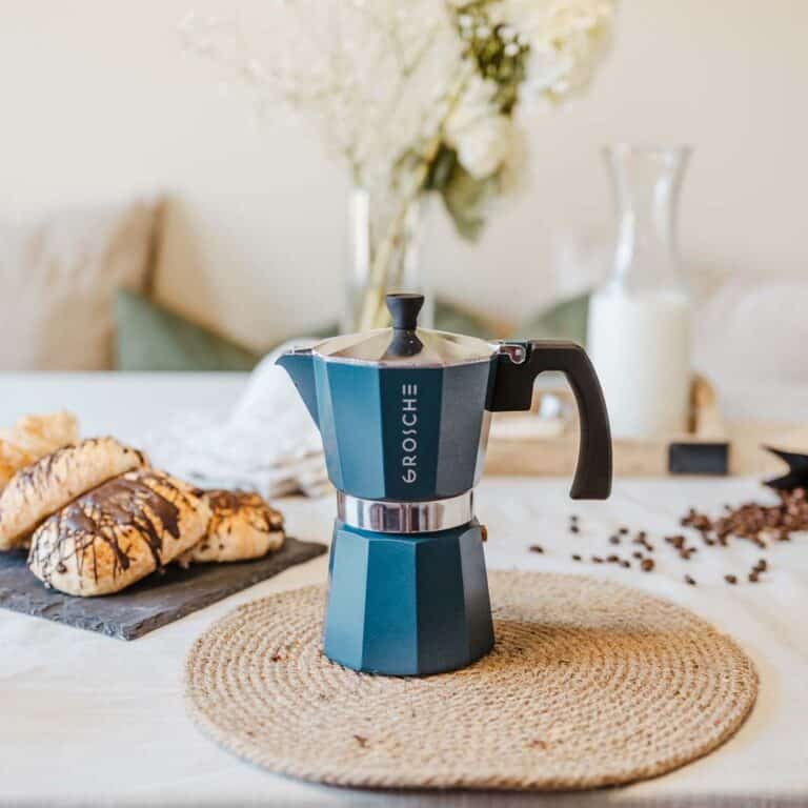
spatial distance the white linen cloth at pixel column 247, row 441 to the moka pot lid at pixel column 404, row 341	0.421 metres
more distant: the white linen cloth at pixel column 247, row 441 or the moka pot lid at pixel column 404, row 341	The white linen cloth
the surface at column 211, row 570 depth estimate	1.109 metres
